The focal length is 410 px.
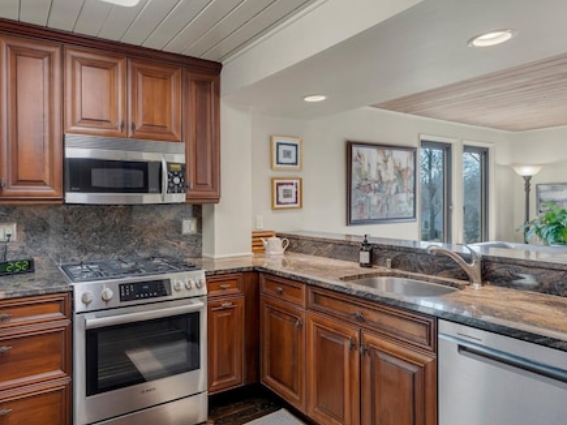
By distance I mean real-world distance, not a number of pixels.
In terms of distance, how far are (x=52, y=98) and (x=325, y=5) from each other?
5.33 ft

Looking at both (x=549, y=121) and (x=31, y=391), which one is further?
(x=549, y=121)

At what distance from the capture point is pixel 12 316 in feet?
6.15

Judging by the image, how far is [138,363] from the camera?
2.22 m

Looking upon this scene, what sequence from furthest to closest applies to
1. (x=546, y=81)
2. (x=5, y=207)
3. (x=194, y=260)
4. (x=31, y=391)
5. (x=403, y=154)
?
1. (x=403, y=154)
2. (x=546, y=81)
3. (x=194, y=260)
4. (x=5, y=207)
5. (x=31, y=391)

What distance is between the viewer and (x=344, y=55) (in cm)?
216

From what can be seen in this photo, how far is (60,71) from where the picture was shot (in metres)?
2.33

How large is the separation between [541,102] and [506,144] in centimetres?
186

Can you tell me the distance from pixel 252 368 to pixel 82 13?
2.40 metres

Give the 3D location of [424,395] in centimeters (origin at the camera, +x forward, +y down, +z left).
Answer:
(178, 77, -58)

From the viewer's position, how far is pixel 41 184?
2.27 m

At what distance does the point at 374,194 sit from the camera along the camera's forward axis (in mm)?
4526

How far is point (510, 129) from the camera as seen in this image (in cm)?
619

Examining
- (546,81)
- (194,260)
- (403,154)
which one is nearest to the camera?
(194,260)

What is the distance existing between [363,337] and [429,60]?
4.84 feet

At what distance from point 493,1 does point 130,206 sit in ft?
7.79

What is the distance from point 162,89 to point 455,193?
4109 mm

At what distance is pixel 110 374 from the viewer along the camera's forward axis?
211 centimetres

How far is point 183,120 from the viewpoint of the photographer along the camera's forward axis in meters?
2.84

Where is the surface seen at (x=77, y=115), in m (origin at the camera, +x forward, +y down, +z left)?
(2.39, -0.60, 1.27)

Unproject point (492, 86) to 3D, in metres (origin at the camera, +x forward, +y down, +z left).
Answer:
(3.88, -1.10, -1.79)

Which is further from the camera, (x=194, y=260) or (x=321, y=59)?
(x=194, y=260)
